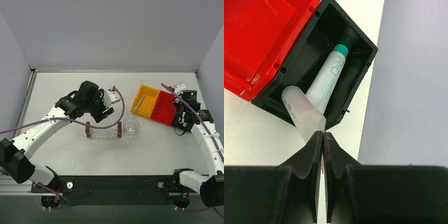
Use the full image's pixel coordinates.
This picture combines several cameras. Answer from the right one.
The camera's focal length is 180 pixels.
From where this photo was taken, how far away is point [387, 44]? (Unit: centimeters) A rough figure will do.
Depth: 43 centimeters.
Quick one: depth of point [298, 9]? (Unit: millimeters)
Approximately 276 millimeters.
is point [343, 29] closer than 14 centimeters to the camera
Nope.
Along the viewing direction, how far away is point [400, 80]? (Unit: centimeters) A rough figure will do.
That's 40 centimeters.
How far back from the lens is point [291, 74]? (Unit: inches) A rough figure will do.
That's 12 inches.
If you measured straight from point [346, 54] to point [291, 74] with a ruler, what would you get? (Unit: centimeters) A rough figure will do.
It comes to 11 centimeters.
